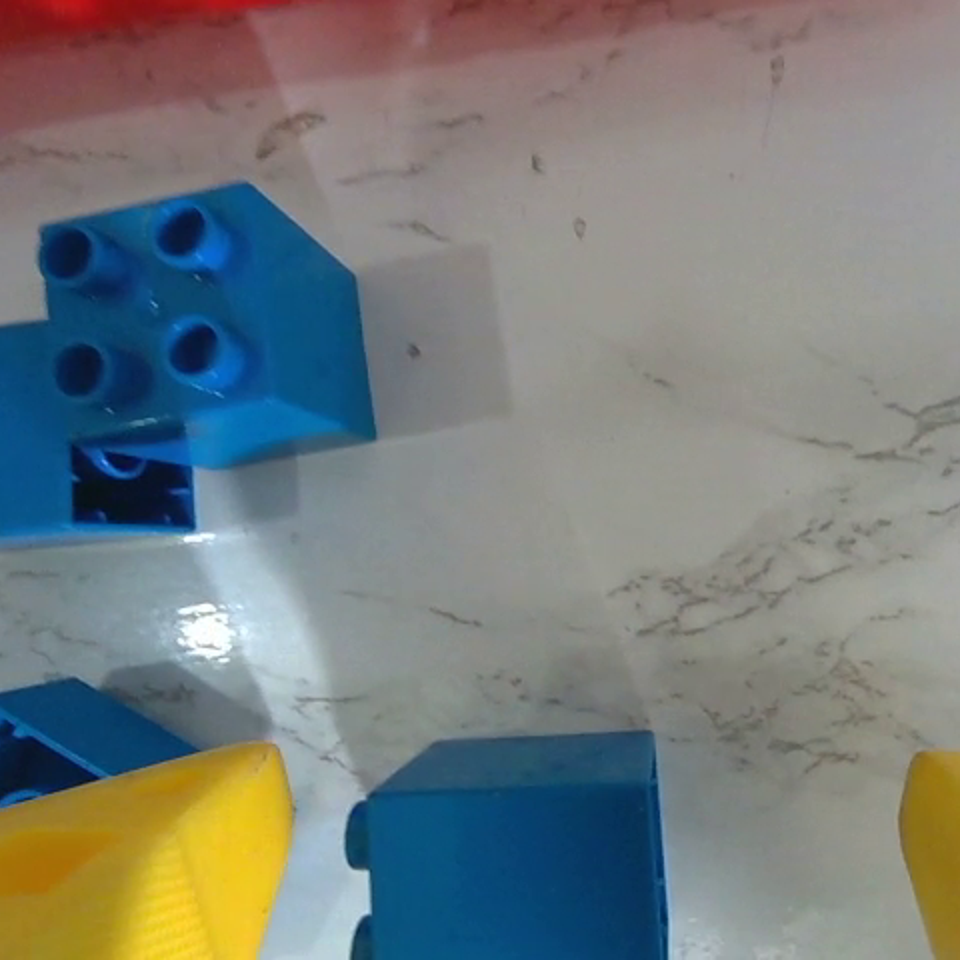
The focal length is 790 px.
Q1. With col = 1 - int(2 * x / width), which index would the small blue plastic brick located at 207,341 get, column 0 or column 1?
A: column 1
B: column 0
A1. A: column 1

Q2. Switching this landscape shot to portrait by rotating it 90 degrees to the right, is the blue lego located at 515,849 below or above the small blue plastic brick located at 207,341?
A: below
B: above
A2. A: below

